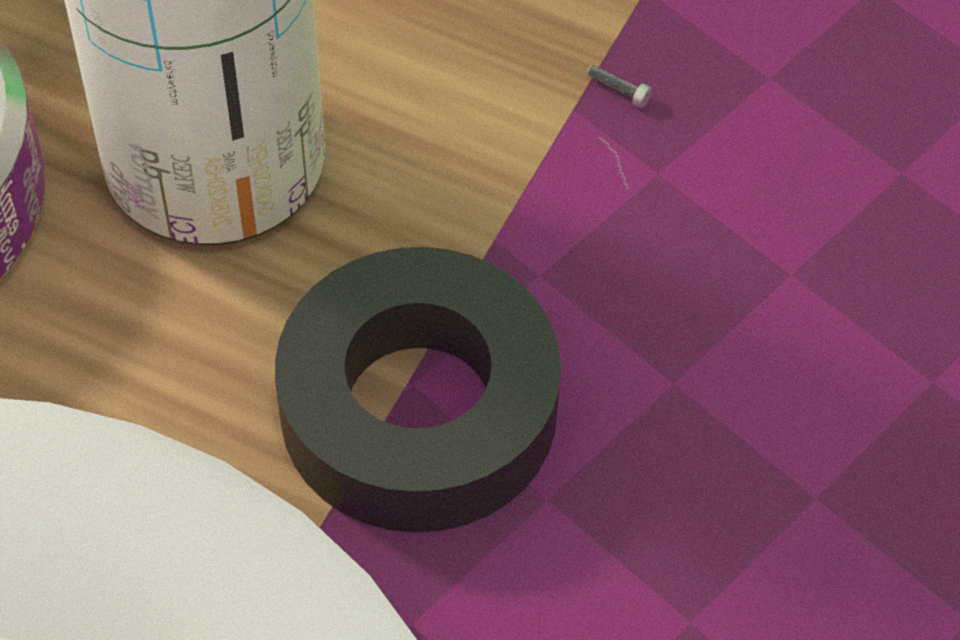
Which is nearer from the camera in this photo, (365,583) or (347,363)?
(365,583)

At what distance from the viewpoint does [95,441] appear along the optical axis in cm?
46.0

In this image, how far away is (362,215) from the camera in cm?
51.0

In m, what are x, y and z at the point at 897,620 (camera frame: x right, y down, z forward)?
(0.089, 0.064, 0.455)

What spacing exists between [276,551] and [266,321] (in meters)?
0.067

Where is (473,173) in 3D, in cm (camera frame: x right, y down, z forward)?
(-0.2, -3.5, 51.7)

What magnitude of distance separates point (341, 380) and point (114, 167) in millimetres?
77

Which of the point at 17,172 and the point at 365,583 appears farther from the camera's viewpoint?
the point at 17,172

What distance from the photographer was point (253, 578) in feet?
1.459

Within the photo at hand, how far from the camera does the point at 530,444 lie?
456 millimetres

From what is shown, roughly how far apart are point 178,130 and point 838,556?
0.557 feet

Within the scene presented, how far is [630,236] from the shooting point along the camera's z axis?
508 mm

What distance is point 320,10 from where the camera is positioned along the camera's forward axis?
1.786 feet

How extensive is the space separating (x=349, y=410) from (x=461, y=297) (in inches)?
1.48

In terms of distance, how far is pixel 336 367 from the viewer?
46.5cm

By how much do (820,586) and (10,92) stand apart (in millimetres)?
211

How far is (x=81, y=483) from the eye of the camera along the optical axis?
45.6 centimetres

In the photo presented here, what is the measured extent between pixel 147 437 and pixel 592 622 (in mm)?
103

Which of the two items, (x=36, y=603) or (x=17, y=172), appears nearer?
(x=36, y=603)

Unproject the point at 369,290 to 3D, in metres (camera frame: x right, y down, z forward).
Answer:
(-0.025, -0.007, 0.476)

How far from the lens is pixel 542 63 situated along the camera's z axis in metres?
0.536
